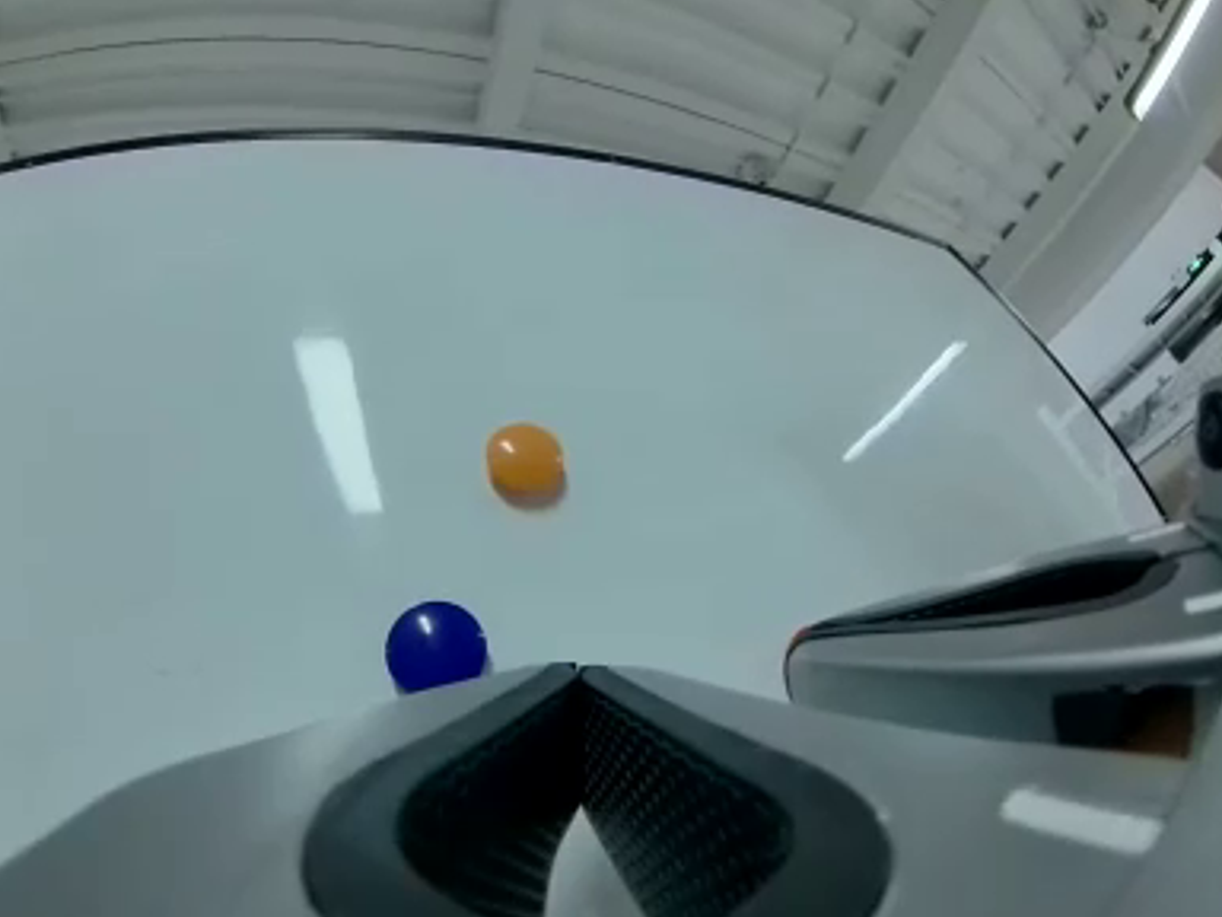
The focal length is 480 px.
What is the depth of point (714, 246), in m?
0.336
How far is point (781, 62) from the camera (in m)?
1.312
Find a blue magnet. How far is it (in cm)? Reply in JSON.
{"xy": [437, 644], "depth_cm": 12.4}
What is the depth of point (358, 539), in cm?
14.9
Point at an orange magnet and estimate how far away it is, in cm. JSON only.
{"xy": [526, 463], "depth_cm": 17.0}
